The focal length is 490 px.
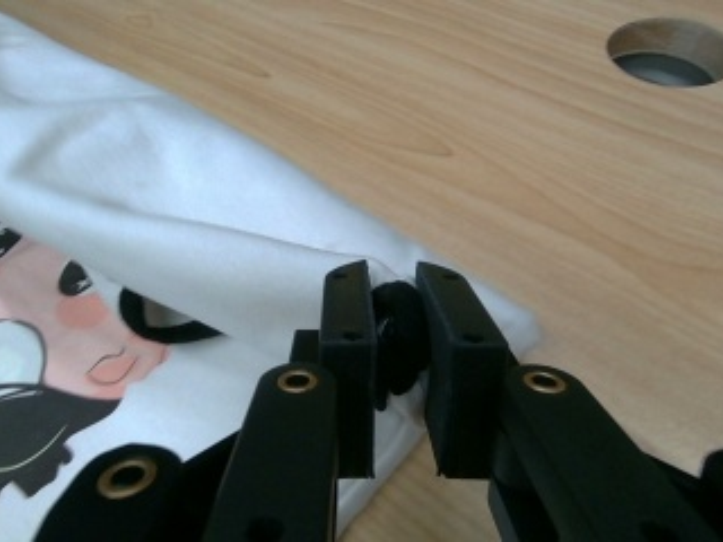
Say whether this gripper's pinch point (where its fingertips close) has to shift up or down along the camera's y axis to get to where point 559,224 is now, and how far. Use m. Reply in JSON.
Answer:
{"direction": "up", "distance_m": 0.022}

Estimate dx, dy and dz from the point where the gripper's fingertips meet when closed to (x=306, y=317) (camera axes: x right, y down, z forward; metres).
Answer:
(-0.019, 0.005, 0.010)

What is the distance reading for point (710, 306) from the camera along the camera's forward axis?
14.4 cm

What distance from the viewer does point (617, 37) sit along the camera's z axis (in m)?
0.22

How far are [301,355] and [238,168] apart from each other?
95 millimetres

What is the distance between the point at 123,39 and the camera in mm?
258

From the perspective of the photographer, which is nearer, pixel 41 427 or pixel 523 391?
pixel 523 391

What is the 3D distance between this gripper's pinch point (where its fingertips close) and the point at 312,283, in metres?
0.02

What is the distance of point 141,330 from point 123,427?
0.100ft

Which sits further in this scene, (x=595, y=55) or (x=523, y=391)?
(x=595, y=55)

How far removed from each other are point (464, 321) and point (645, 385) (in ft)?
0.27

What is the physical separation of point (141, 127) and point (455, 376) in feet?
0.46

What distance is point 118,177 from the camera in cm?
15.4

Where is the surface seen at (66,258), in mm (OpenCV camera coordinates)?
(-106, -4, 172)

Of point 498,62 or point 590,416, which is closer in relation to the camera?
point 590,416

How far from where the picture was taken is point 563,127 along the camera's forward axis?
19.0 centimetres

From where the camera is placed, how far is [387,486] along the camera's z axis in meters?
0.12

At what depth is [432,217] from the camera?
171 millimetres

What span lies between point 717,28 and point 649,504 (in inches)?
9.59

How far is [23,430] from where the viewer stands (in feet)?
0.45

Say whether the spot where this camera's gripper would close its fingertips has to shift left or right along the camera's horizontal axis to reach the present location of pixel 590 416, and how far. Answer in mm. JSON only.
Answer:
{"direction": "right", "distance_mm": 24}

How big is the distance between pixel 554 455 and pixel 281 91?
0.658ft

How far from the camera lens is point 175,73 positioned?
235 mm

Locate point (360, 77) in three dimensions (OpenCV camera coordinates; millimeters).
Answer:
(-1, -86, 219)

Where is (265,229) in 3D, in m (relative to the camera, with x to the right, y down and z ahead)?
(-0.028, -0.012, 0.144)

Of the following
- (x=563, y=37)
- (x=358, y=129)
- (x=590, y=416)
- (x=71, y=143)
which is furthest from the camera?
(x=563, y=37)

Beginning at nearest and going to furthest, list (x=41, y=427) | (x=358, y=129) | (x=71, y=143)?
(x=41, y=427) < (x=71, y=143) < (x=358, y=129)
